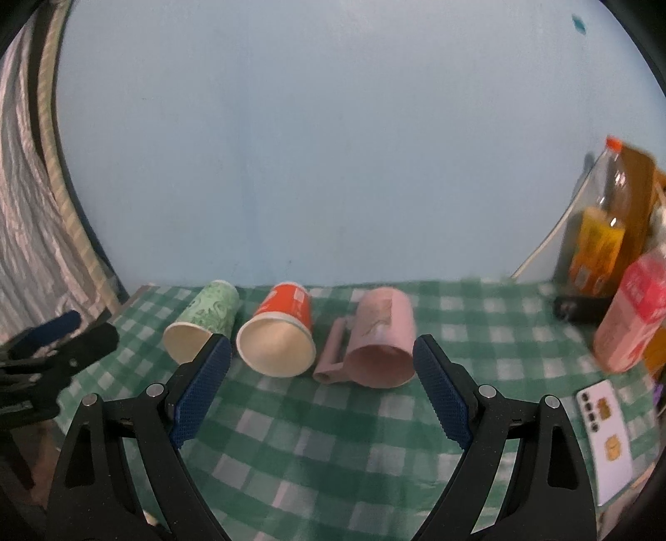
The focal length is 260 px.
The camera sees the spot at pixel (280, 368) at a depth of 0.28 metres.
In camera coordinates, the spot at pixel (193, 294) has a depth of 0.46 metres.
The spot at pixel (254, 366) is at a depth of 0.27 metres.
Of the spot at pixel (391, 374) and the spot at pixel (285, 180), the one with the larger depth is the spot at pixel (285, 180).
